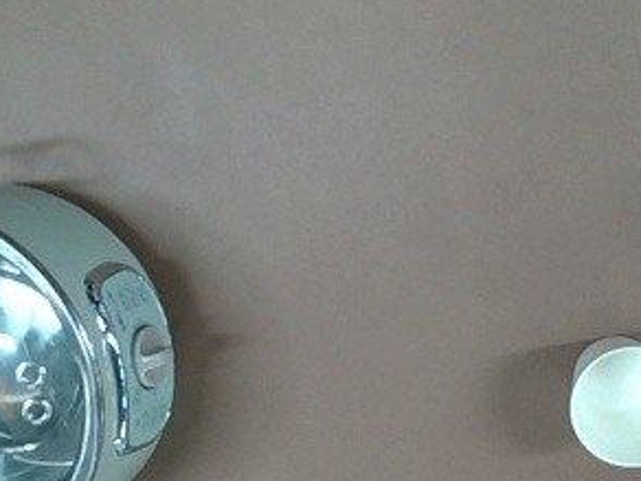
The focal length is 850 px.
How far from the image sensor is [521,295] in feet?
1.94

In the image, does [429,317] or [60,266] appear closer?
[60,266]

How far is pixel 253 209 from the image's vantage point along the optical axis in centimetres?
62.1

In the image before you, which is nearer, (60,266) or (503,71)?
(60,266)

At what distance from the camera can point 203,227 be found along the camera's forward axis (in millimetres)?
630

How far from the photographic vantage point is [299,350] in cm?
62.4

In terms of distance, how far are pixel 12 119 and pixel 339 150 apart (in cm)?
24.0

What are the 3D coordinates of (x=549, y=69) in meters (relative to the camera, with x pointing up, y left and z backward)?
(0.116, -0.156, -0.574)

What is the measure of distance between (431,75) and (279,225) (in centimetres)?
14.9

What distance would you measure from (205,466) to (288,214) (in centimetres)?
20.3

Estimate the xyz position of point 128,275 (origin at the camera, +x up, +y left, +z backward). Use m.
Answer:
(-0.024, 0.125, -0.577)

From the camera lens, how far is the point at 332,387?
622 mm

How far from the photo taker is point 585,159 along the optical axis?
0.57 m

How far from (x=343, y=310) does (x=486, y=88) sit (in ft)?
0.61

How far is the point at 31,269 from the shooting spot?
0.51 meters

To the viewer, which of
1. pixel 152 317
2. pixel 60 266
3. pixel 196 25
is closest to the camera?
pixel 60 266

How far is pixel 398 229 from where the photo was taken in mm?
603

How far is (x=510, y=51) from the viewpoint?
0.58 metres

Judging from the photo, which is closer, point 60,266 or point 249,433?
point 60,266

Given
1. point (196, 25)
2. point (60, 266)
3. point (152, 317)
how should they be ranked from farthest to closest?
point (196, 25)
point (152, 317)
point (60, 266)

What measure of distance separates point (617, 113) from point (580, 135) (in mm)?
29

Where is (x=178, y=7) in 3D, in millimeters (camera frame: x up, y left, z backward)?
(160, 96, -619)

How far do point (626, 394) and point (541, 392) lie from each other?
0.09 meters
